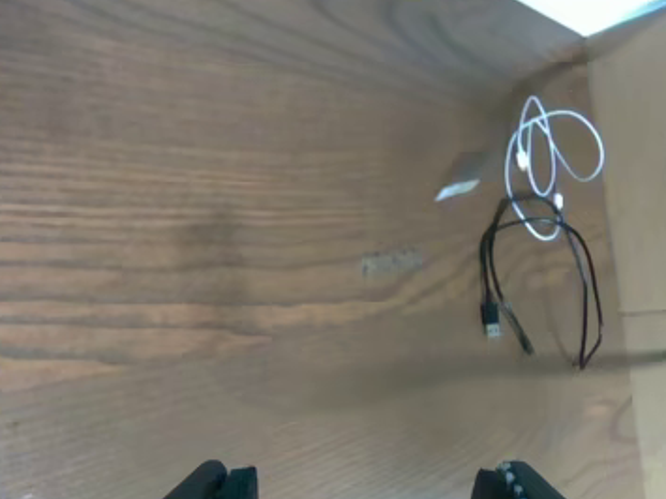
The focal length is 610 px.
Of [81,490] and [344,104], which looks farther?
[344,104]

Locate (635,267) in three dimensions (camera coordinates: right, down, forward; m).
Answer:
(0.436, 0.026, 0.854)

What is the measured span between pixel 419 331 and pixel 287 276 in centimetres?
15.2

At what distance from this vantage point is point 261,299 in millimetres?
413

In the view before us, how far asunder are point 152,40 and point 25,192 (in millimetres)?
127

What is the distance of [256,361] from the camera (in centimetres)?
40.3

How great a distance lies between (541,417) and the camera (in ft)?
2.163

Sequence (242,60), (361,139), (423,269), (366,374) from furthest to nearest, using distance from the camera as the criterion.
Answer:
(423,269), (361,139), (366,374), (242,60)

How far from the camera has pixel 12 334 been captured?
304 millimetres

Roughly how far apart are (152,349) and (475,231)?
14.49 inches

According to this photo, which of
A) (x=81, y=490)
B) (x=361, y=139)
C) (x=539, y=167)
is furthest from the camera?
(x=539, y=167)

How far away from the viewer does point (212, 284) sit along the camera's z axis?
38.9 cm

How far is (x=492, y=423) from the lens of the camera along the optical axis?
23.16 inches

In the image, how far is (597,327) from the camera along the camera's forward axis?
31.42 inches

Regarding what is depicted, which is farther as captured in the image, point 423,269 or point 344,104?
point 423,269

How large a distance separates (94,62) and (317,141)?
0.171 meters

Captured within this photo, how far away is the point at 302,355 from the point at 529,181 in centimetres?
40.9

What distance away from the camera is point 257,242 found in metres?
0.419

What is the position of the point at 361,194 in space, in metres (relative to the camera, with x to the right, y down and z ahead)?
(0.024, -0.044, 0.499)

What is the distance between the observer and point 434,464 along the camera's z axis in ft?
1.700

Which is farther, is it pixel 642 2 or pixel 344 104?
pixel 642 2

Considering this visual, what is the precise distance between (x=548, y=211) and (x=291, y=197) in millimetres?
411

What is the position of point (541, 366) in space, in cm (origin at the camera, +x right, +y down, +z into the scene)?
(23.7, 13.3, 67.4)
